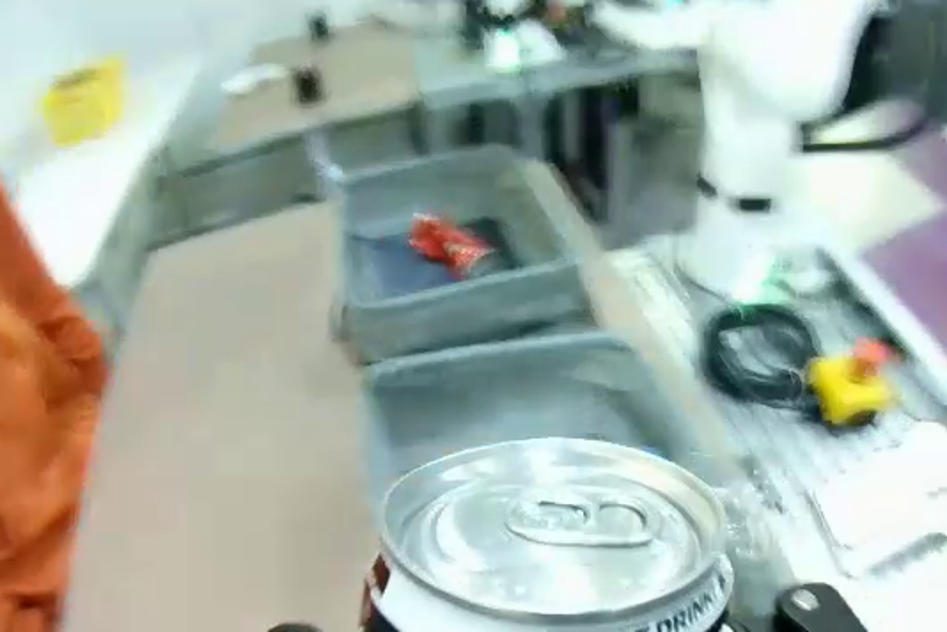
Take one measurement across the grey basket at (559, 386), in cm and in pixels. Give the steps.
True size ≈ 21.8 cm
Edge pixels: (365, 422), (673, 406)
Size in pixels = √((673 - 365)² + (422 - 406)²) = 308 px
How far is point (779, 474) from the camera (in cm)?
66.8
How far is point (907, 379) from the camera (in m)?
0.739
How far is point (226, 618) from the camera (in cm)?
43.7
